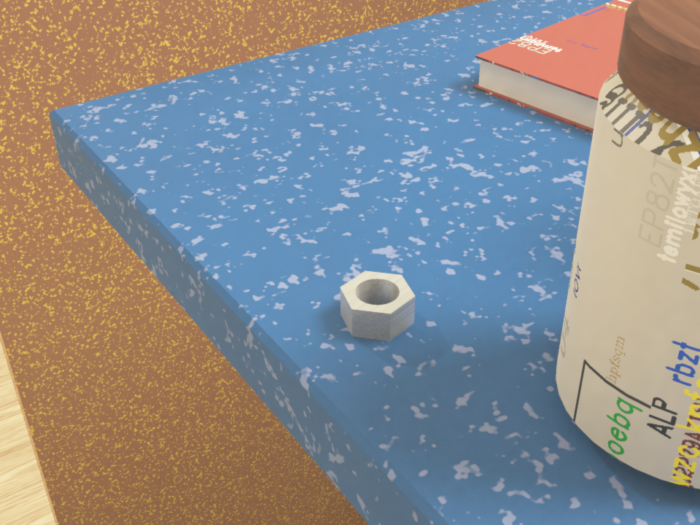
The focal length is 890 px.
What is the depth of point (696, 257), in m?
0.172
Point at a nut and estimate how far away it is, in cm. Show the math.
Pixel: (377, 316)
Edges: (340, 306), (414, 306)
Size in pixels = 414 - 340 = 74 px
True size: about 2.1 cm
Depth = focal length * true size / size in pixels = 890 * 2.1 / 74 = 25.3 cm
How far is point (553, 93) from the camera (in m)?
0.373
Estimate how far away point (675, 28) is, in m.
0.169
